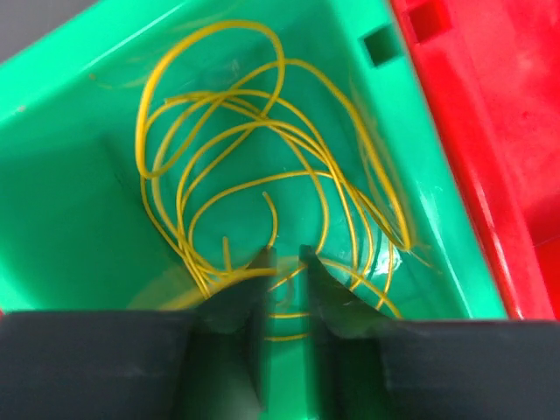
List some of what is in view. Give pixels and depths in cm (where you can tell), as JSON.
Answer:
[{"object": "yellow cable", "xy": [210, 140]}, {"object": "green bin", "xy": [61, 175], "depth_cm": 11.5}]

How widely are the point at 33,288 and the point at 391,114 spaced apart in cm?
10.2

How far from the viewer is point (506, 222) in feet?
0.27

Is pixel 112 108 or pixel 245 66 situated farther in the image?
pixel 245 66

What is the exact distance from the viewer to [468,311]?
0.09 meters

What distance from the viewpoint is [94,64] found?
0.240 ft

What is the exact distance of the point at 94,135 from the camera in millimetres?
138

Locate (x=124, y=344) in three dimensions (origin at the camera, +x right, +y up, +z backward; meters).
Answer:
(-0.015, -0.013, -0.033)

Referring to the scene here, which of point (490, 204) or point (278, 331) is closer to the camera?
point (490, 204)

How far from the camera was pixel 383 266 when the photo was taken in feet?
0.56

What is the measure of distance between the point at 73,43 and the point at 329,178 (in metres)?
0.11

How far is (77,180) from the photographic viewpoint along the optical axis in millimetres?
123

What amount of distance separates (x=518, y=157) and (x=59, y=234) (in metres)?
0.19

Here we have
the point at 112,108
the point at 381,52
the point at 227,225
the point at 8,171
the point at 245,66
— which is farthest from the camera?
the point at 227,225

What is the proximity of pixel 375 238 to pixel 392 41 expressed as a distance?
0.11 meters

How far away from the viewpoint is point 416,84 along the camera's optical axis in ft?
0.24

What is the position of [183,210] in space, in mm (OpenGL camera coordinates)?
(-48, 0, -164)

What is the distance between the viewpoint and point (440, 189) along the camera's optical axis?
80 millimetres
